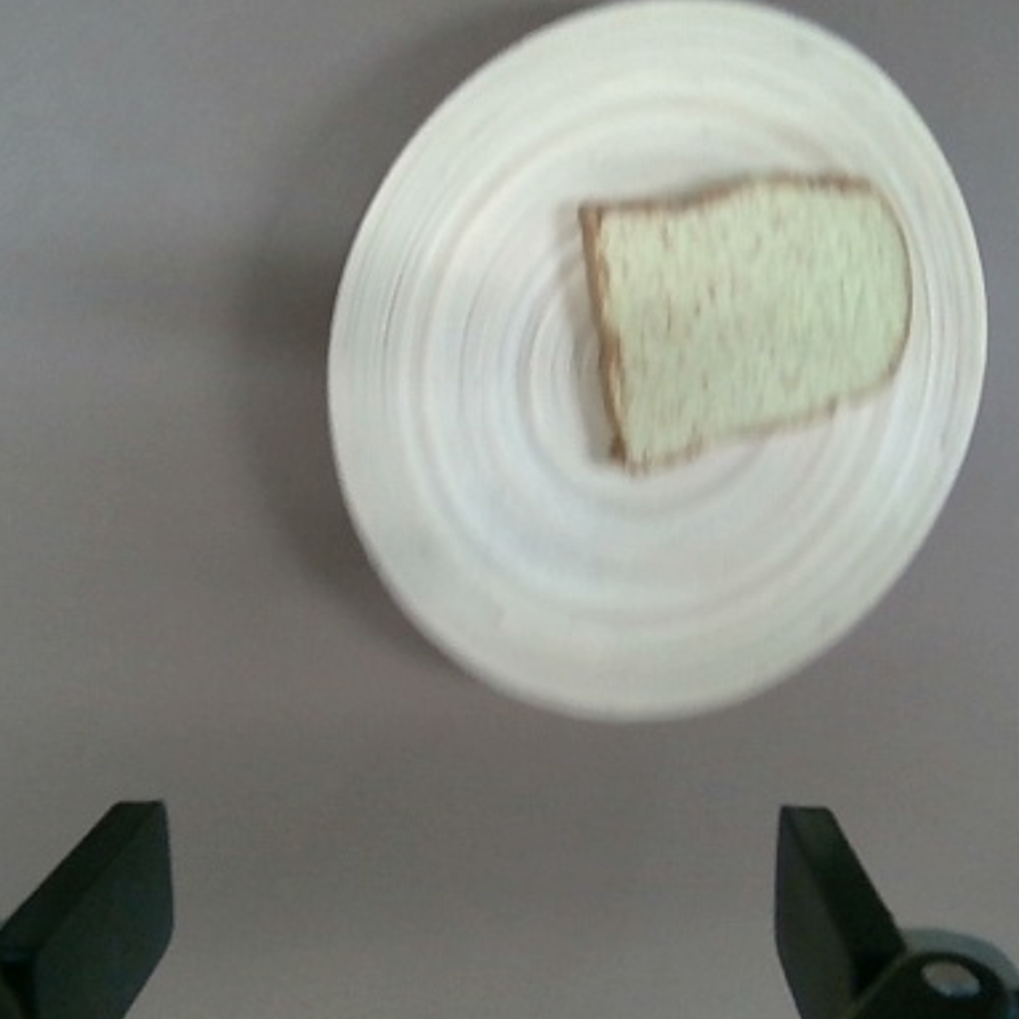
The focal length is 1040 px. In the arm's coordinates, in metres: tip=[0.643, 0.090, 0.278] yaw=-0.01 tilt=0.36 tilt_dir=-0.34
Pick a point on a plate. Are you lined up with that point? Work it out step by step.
Plate: at (602, 591)
Spot straight below the gripper: (279, 495)
Offset right in the image ~ 0.142 m
Offset up in the image ~ -0.057 m
Image right, in the arm's axes = (cos(yaw), sin(yaw)) = (cos(-0.01), sin(-0.01)) = (1.000, -0.010)
Image up, in the arm's axes = (-sin(yaw), cos(yaw)) = (0.010, 1.000)
Move = offset right * image right + offset up * image up = 0.142 * (1.000, -0.010) + (-0.057) * (0.010, 1.000) = (0.141, -0.058) m
Goal = tip + move = (0.643, 0.090) + (0.141, -0.058) = (0.784, 0.032) m
Distance to move = sqrt(0.141**2 + (-0.058)**2) = 0.152 m
Lined up (within 0.02 m)? 0.152 >= 0.02, so no
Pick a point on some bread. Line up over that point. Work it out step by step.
Bread: at (751, 304)
Spot straight below the gripper: (279, 495)
Offset right in the image ~ 0.201 m
Offset up in the image ~ 0.075 m
Image right, in the arm's axes = (cos(yaw), sin(yaw)) = (cos(-0.01), sin(-0.01)) = (1.000, -0.010)
Image up, in the arm's axes = (-sin(yaw), cos(yaw)) = (0.010, 1.000)
Move = offset right * image right + offset up * image up = 0.201 * (1.000, -0.010) + 0.075 * (0.010, 1.000) = (0.202, 0.073) m
Goal = tip + move = (0.643, 0.090) + (0.202, 0.073) = (0.845, 0.163) m
Distance to move = sqrt(0.202**2 + 0.073**2) = 0.215 m
Lined up before moving (within 0.02 m)? 0.215 >= 0.02, so no
